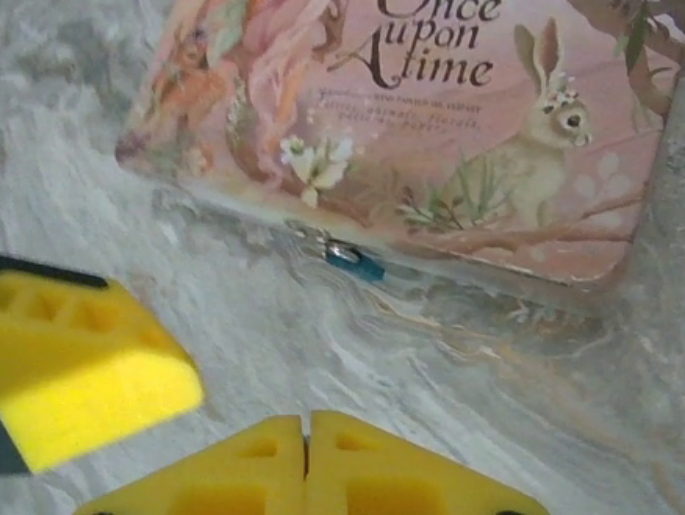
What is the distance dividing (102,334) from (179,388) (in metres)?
0.023

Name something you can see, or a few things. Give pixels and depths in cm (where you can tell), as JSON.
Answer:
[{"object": "padlock", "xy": [352, 259]}, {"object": "pink box", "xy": [424, 43], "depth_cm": 25.2}]

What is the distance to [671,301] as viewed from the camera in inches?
10.70

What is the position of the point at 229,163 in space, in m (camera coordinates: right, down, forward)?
(-0.053, -0.043, 0.278)

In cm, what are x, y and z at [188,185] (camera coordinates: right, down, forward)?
(-7.3, -3.4, 28.4)

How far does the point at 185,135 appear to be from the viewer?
29.2cm

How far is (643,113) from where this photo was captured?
21.0 cm

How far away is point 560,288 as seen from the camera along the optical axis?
21.6 centimetres

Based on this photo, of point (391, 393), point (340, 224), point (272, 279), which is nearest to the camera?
point (340, 224)

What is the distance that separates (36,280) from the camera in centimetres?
15.3

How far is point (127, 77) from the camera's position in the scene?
0.447 meters

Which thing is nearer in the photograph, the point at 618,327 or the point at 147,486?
the point at 147,486

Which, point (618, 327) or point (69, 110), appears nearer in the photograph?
point (618, 327)

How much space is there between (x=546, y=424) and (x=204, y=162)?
0.195 meters

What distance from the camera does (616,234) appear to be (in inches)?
8.08

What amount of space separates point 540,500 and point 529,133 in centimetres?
15.8

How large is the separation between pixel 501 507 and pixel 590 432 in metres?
0.229

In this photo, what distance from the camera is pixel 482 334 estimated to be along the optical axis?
301 mm
